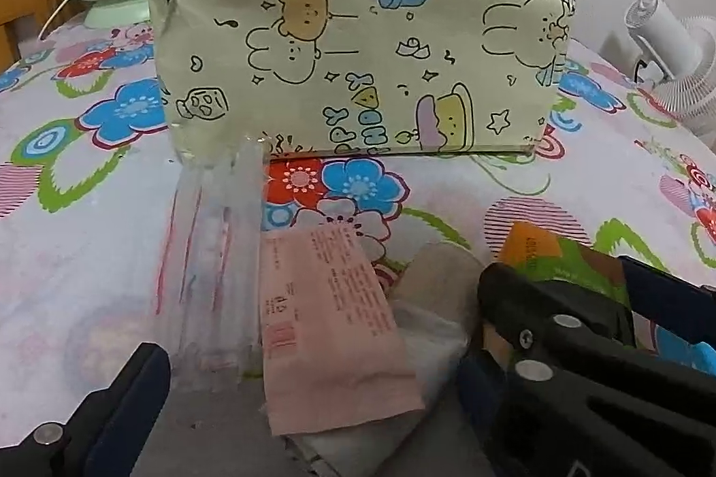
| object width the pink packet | 0.037 m |
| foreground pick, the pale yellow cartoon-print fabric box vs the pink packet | the pink packet |
